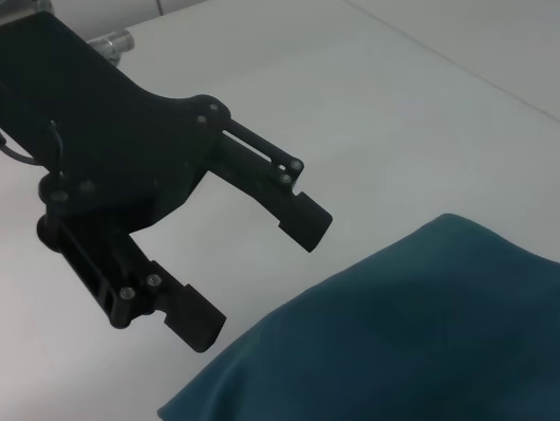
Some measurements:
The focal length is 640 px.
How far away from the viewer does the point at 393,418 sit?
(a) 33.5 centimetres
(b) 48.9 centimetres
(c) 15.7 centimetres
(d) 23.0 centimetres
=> a
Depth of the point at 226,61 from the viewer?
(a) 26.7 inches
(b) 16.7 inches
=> a
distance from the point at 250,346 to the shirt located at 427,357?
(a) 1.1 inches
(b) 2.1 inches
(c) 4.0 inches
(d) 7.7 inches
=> c
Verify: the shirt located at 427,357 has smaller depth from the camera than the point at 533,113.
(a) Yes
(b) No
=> a
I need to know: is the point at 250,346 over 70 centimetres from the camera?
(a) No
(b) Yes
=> a
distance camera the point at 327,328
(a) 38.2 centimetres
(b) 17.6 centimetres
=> a
